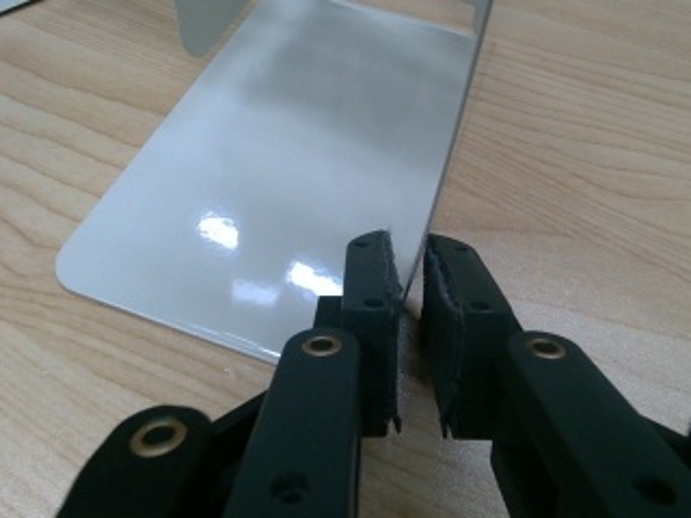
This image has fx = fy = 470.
The spot at <510, 462> appears at a camera distance of 0.067 meters.
In this photo, of the spot at <448, 486> and the spot at <545, 249>, the one closer to the camera is the spot at <448, 486>.
The spot at <508, 480> lies at roughly 0.068 meters from the camera.
